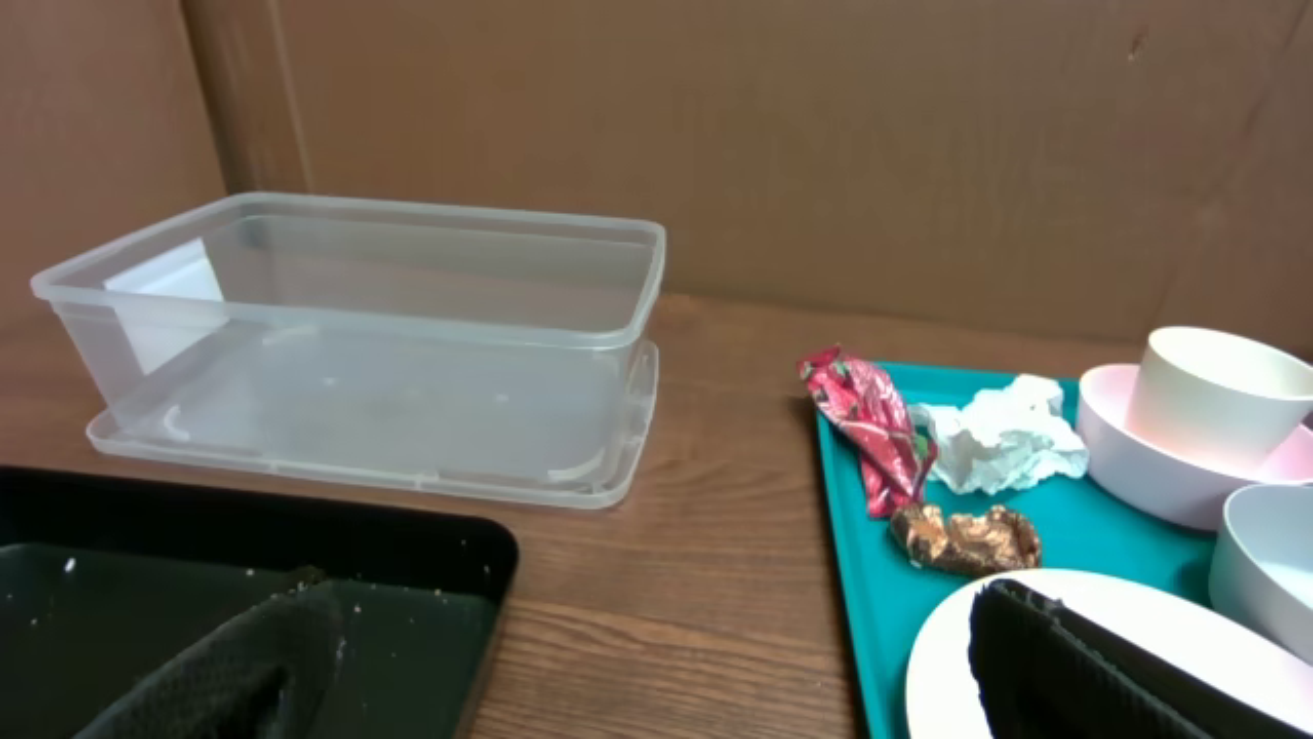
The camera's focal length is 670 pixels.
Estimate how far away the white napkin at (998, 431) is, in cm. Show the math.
True size ≈ 5.7 cm
Opposite edges: (987, 391), (1014, 488)
Size in pixels = √((1014 - 987)² + (488 - 391)²) = 101 px
Distance = focal length · true size / size in pixels = 670 · 5.7 / 101 = 37.8 cm
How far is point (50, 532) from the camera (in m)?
0.311
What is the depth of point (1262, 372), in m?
0.344
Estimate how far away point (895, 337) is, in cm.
56.6
